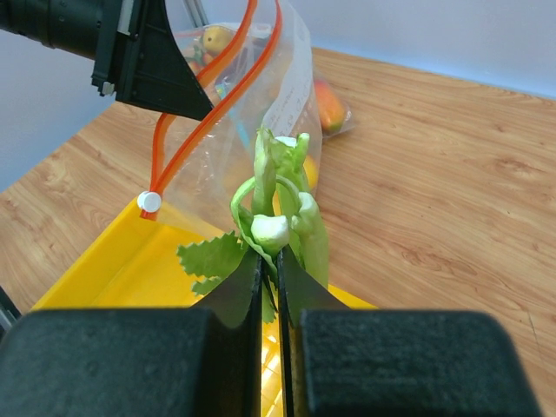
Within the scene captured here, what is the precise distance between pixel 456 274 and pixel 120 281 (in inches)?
17.09

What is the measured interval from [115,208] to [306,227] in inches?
19.88

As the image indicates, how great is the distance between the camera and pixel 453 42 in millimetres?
549

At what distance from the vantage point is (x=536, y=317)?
0.343 m

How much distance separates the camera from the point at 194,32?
73.3 centimetres

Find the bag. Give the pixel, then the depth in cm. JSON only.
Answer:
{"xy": [252, 122], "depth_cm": 28.1}

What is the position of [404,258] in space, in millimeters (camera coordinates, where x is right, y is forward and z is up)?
(158, 408, -63)

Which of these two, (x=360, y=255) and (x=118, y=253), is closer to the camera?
(x=360, y=255)

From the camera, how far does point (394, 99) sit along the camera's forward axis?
56.9cm

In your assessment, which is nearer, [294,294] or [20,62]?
[294,294]

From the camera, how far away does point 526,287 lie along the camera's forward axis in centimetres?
36.1

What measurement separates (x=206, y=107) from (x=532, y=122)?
474 mm

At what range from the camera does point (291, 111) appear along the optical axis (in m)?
0.310

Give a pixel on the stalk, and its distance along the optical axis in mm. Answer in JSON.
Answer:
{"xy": [282, 195], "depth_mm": 148}

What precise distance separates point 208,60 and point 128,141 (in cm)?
23.4

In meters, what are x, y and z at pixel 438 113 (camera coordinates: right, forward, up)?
(0.260, 0.530, 0.149)

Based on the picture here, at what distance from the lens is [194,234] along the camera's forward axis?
0.478m

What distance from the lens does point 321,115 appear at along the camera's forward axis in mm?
512

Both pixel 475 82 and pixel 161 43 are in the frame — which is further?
pixel 475 82
